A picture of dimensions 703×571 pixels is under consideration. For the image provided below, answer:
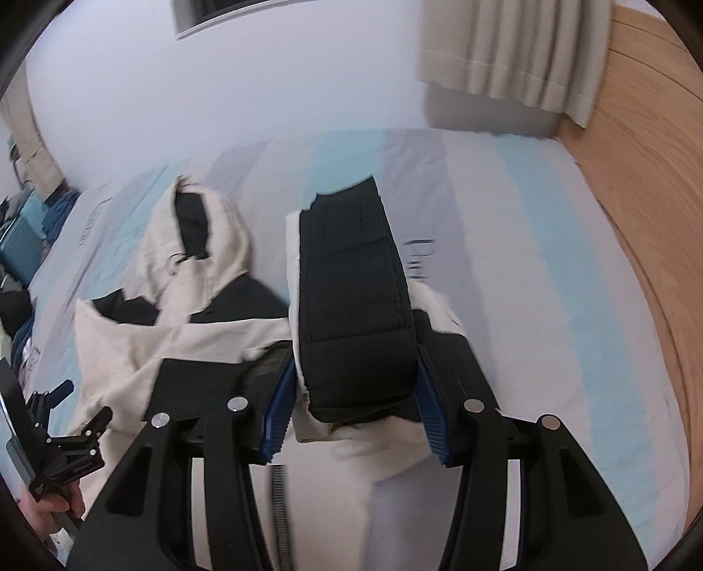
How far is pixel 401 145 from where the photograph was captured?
54.7 centimetres

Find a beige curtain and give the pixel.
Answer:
(505, 57)

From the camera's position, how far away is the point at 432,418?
7.8cm

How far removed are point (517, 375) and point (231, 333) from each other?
33.6 centimetres

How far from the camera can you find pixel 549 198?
17.54 inches

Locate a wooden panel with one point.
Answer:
[637,198]

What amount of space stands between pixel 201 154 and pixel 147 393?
0.698m

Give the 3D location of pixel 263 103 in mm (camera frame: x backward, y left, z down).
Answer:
(-563, 245, -472)

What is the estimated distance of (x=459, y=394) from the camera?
80mm

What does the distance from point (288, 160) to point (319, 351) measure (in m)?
0.558

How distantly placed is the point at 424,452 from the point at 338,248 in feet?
0.764

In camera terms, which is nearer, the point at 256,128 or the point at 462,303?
the point at 462,303

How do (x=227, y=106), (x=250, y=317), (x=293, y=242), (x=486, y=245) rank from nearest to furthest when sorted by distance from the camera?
(x=293, y=242), (x=250, y=317), (x=486, y=245), (x=227, y=106)

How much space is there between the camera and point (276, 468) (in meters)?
0.224

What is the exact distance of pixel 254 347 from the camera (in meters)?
0.289

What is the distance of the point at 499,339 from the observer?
302 mm

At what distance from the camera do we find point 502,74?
379 millimetres

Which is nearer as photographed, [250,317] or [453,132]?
[250,317]

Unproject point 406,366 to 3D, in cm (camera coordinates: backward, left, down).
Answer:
(-10.2, -1.9, 3.1)
